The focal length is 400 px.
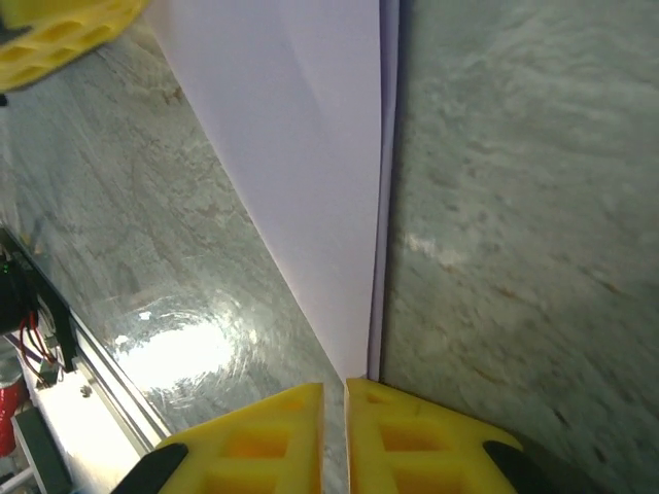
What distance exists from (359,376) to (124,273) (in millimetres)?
148

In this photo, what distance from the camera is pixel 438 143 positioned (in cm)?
6.6

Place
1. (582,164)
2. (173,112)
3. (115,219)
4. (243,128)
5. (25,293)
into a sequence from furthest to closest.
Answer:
(25,293), (115,219), (173,112), (243,128), (582,164)

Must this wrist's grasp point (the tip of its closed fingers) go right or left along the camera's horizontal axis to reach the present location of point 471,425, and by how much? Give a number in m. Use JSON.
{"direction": "right", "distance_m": 0.023}

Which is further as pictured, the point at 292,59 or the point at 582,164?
the point at 292,59

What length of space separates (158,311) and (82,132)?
0.088 meters

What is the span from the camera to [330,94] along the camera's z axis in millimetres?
76

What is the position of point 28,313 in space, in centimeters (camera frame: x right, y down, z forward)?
(-27.5, 6.0, 36.2)

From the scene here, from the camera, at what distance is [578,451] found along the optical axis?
0.064 meters

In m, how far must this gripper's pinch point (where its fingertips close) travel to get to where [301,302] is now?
0.025

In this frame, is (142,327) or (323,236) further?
(142,327)

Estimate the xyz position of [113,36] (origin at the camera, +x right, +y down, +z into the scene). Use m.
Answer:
(-0.066, -0.065, 0.122)

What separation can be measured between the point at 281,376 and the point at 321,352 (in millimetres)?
24

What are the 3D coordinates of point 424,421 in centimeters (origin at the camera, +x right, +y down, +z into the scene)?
(1.7, 3.1, 7.1)

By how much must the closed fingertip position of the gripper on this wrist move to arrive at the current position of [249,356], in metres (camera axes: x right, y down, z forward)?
(-0.027, 0.000, 0.037)

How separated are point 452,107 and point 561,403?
50 millimetres

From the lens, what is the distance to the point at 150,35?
0.387ft

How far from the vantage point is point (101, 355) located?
0.279 m

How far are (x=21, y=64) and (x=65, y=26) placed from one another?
0.017 m

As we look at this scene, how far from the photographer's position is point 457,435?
0.067m

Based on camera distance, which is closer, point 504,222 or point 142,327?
point 504,222

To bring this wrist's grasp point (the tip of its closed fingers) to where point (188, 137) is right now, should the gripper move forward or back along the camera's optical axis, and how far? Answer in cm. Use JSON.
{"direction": "forward", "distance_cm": 2.6}

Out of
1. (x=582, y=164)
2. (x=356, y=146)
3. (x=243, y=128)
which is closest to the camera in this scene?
(x=582, y=164)

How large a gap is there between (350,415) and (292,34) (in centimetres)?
7.4

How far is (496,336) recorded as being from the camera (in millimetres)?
68

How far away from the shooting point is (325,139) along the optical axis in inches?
3.14

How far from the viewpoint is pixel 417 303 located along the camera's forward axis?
7.8cm
